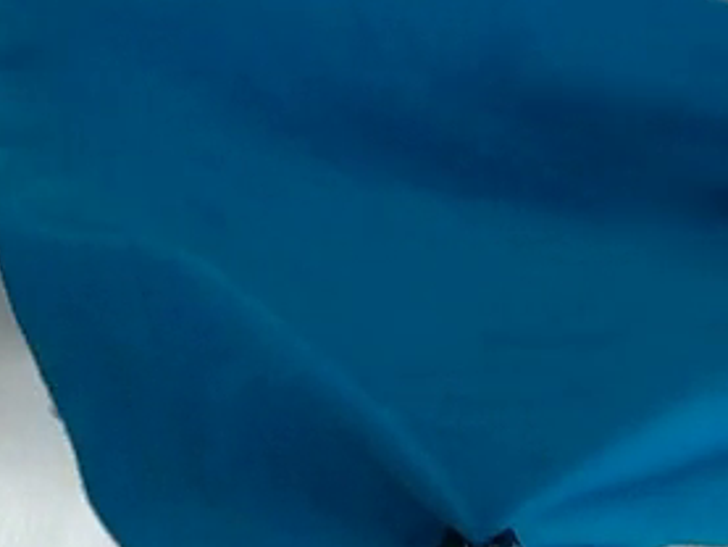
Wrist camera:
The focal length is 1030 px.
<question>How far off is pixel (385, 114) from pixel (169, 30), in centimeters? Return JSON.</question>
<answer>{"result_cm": 7.4}</answer>
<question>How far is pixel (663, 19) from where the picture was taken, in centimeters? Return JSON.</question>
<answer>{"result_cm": 40.8}</answer>
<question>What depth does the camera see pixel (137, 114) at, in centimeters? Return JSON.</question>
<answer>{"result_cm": 32.8}</answer>
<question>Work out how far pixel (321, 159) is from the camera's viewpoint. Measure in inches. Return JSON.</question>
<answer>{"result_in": 13.8}</answer>
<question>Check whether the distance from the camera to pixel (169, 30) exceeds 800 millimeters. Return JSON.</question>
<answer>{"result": false}</answer>
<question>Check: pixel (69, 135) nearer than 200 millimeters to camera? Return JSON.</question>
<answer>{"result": false}</answer>
